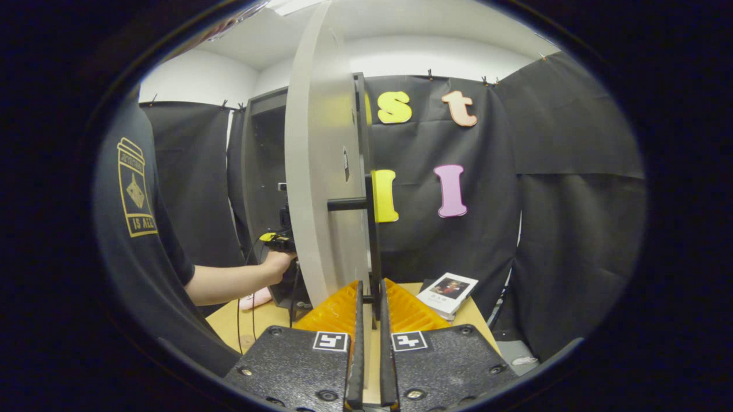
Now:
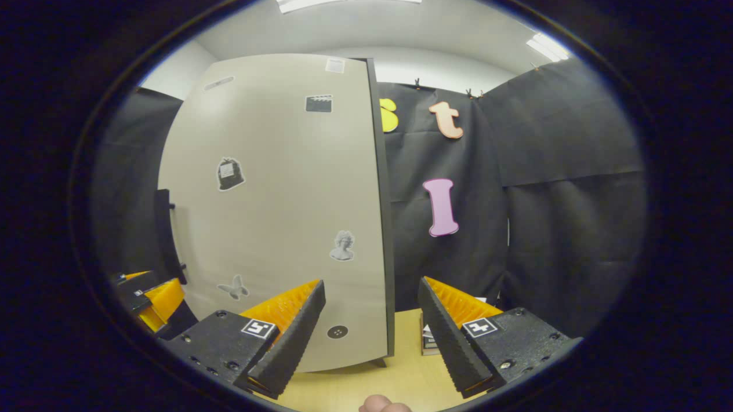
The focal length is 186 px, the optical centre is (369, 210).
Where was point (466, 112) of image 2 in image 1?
[481, 99]
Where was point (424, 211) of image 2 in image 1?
[435, 194]
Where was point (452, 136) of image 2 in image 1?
[464, 124]
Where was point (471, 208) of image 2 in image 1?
[483, 192]
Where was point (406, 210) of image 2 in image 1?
[418, 192]
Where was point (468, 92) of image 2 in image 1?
[484, 79]
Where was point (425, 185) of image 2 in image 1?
[436, 170]
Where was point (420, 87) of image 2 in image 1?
[433, 77]
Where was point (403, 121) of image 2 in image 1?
[417, 111]
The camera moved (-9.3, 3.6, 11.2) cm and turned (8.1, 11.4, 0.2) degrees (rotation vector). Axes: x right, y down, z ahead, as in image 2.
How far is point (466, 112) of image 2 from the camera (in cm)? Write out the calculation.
Match in image 1: (481, 99)
Lens distortion: too large to triangulate
Depth ≈ 84.1 cm
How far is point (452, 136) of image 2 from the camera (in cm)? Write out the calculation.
Match in image 1: (464, 124)
Lens distortion: too large to triangulate
Depth ≈ 81.9 cm
